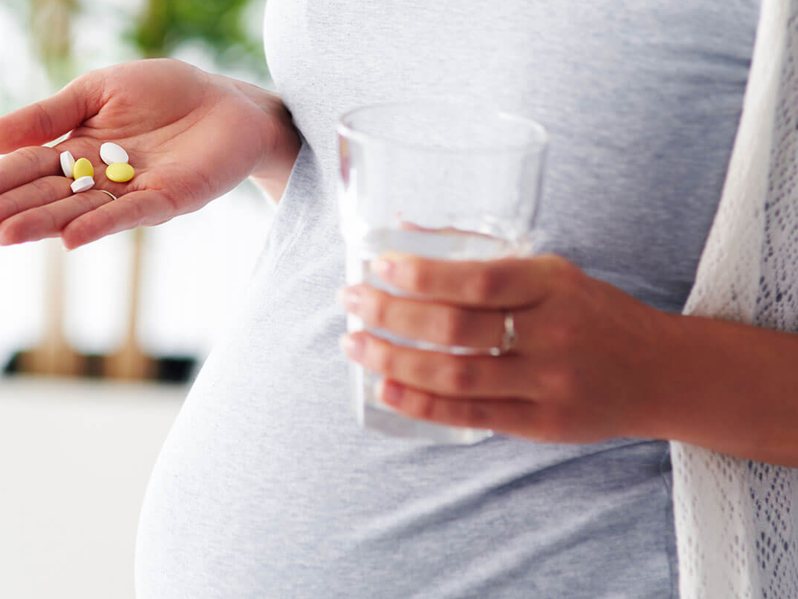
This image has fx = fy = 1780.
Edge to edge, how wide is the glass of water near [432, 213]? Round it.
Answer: Around 8 cm across.
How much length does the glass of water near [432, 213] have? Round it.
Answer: Probably 13 cm.
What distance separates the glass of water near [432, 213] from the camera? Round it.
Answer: I'd say 69 cm.
